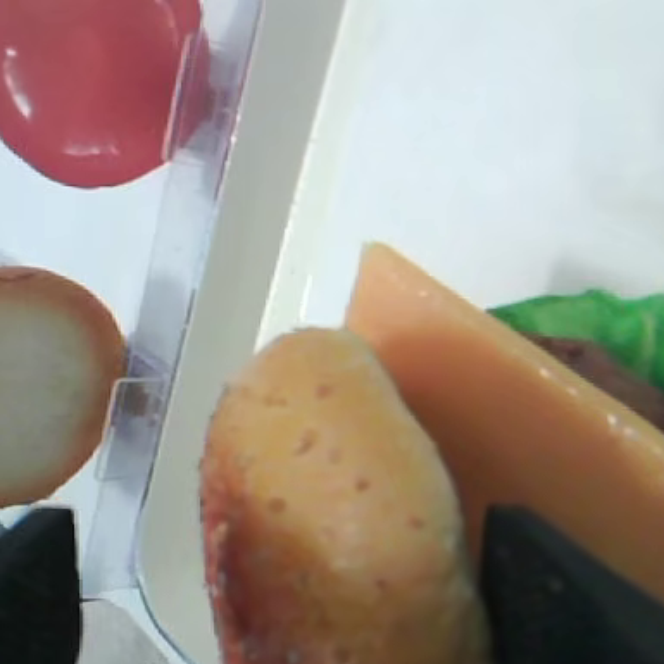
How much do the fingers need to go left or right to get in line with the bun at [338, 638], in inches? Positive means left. -0.3
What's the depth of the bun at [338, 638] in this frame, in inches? 4.2
